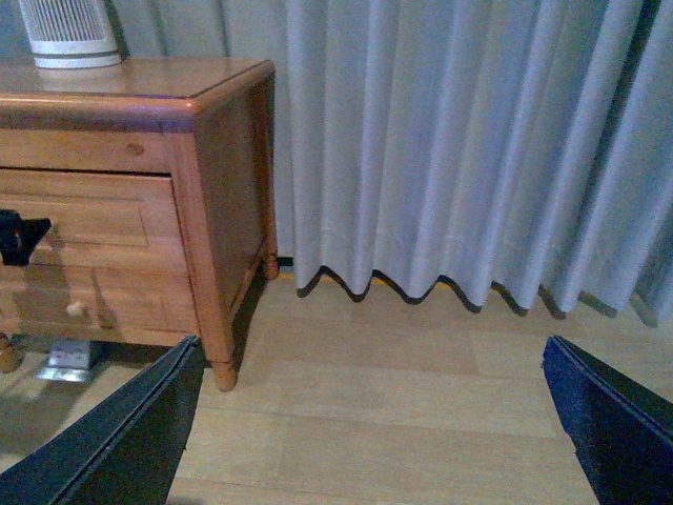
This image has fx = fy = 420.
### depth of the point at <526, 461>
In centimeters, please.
about 64.5 cm

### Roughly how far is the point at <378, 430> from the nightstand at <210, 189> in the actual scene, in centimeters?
about 46.6 cm

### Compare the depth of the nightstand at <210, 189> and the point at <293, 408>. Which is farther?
the point at <293, 408>

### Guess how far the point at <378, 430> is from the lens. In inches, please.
about 27.3 in

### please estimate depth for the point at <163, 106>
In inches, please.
about 17.8 in

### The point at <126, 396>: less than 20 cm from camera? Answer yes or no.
yes

